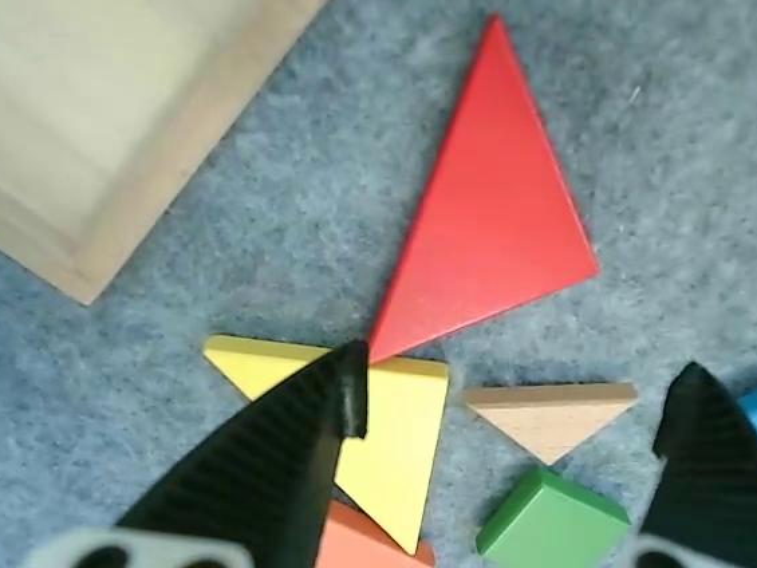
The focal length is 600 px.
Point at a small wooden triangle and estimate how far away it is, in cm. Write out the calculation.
Pixel: (552, 411)
Opposite edges: (549, 384), (552, 463)
Size in pixels = √((552 - 549)² + (463 - 384)²) = 79 px
Physical size ≈ 2.4 cm
Depth = focal length · physical size / size in pixels = 600 · 2.4 / 79 = 18.2 cm
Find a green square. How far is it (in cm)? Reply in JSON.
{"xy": [548, 520], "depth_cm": 18.8}
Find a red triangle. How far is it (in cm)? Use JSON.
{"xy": [492, 212], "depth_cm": 15.0}
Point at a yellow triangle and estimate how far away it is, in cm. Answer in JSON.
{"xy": [385, 428], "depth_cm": 17.5}
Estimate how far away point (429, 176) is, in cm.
15.0
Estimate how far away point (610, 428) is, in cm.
18.5
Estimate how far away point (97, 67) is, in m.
0.143
